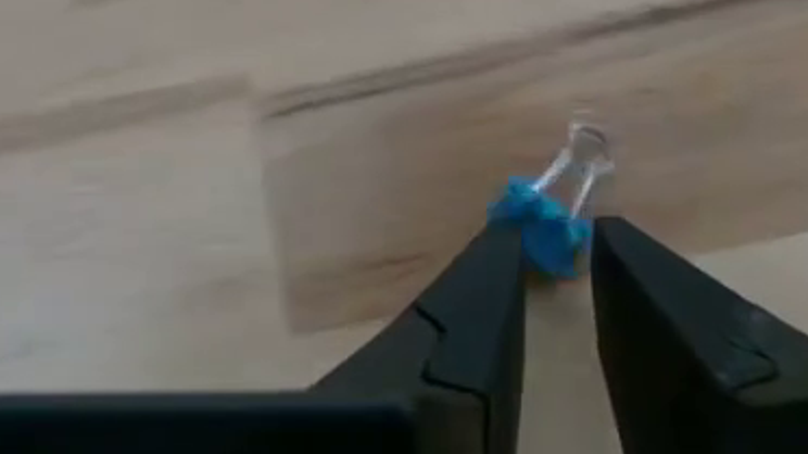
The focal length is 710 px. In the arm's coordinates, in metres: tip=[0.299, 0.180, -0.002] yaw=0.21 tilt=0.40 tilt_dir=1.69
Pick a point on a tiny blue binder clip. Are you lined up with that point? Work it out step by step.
Tiny blue binder clip: at (544, 222)
Spot straight below the gripper: (565, 243)
Offset right in the image ~ -0.003 m
Offset up in the image ~ 0.003 m
Image right, in the arm's axes = (cos(yaw), sin(yaw)) = (cos(0.21), sin(0.21)) = (0.978, 0.208)
Image up, in the arm's axes = (-sin(yaw), cos(yaw)) = (-0.208, 0.978)
Move = offset right * image right + offset up * image up = -0.003 * (0.978, 0.208) + 0.003 * (-0.208, 0.978) = (-0.004, 0.002) m
Goal = tip + move = (0.299, 0.180) + (-0.004, 0.002) = (0.295, 0.182) m
Length of the move = sqrt((-0.004)**2 + 0.002**2) = 0.004 m
Lined up (within 0.02 m)? 0.004 < 0.02, so yes
